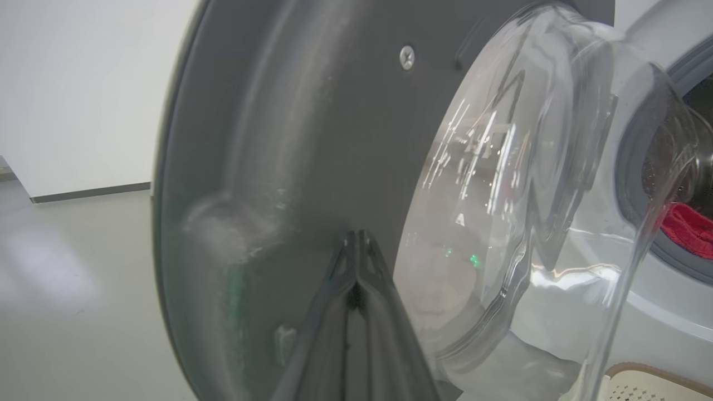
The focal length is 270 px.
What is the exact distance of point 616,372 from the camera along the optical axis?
0.38 meters
